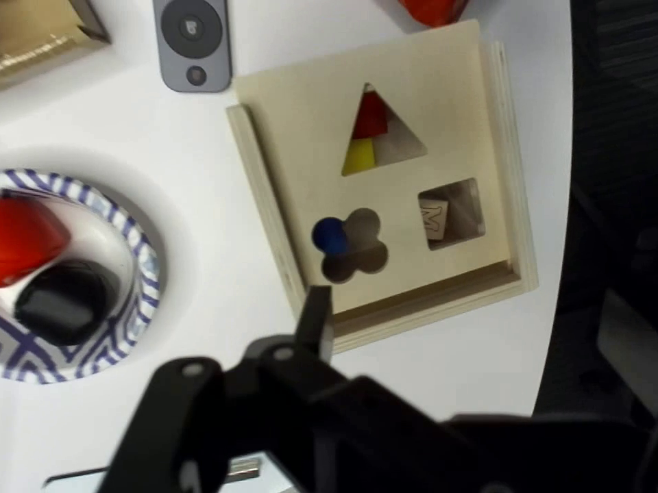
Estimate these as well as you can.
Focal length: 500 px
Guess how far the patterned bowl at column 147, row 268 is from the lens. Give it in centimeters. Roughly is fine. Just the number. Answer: 36
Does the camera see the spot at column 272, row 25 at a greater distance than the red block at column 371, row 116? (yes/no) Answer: Yes
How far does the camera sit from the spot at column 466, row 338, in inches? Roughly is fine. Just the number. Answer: 18
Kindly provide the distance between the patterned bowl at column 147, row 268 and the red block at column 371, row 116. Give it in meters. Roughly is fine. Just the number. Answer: 0.19
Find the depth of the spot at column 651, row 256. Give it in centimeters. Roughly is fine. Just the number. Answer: 85
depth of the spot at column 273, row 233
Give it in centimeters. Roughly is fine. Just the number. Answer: 26
